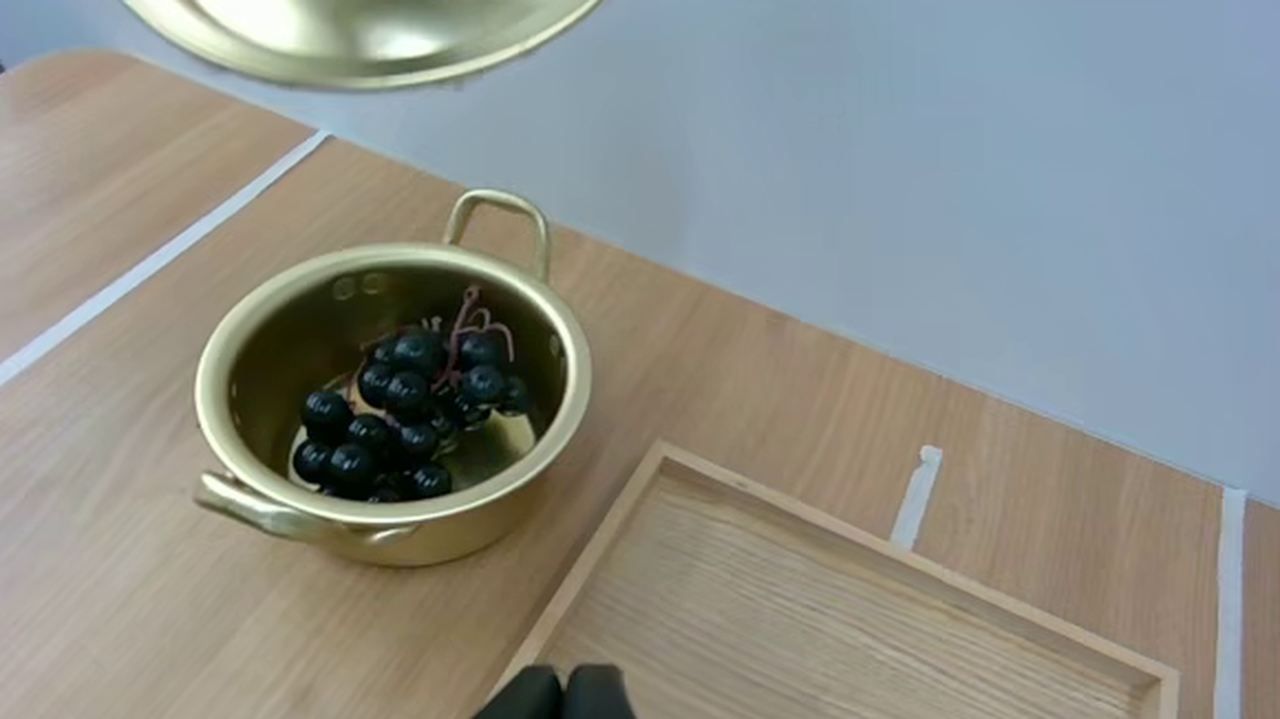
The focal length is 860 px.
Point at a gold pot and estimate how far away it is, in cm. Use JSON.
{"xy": [294, 336], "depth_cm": 40.0}
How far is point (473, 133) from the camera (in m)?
0.525
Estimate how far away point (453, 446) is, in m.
0.397
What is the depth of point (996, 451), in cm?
47.3
